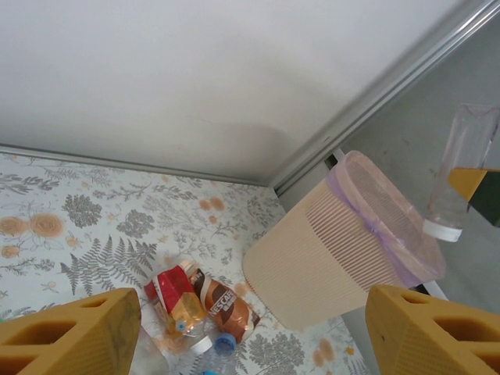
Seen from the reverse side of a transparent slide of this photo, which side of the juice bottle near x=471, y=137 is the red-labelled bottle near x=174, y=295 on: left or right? right
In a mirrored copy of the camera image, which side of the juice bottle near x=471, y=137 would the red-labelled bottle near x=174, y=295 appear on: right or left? right
